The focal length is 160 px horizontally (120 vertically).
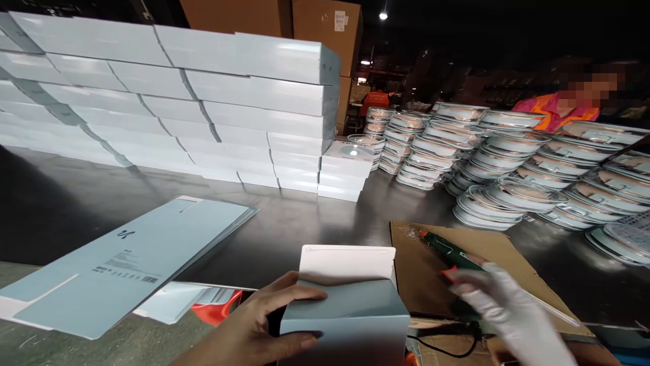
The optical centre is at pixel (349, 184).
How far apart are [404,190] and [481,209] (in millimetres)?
287

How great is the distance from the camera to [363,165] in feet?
1.403

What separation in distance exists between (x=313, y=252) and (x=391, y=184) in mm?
617

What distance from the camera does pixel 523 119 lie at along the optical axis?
1.743 feet

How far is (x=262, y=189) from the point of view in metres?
0.582

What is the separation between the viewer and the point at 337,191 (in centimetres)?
52.7

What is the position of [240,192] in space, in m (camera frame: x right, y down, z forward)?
(-0.376, 0.037, 0.558)

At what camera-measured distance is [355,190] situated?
1.654 ft

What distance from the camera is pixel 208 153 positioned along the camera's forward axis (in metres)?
0.499

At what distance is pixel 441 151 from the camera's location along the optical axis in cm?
51.5

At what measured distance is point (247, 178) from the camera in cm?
57.2

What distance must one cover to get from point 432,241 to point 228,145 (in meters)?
0.643

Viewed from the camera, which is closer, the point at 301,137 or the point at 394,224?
the point at 301,137

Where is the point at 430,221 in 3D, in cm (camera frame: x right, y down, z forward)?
(43.0, 25.8, 84.8)

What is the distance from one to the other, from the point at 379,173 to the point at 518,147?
18.94 inches

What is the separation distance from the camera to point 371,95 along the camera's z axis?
115.63 inches

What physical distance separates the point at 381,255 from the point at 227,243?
369mm

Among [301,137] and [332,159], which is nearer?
[301,137]

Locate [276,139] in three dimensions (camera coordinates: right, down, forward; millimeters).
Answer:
(-185, -153, 413)

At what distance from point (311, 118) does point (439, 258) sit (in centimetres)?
50.3
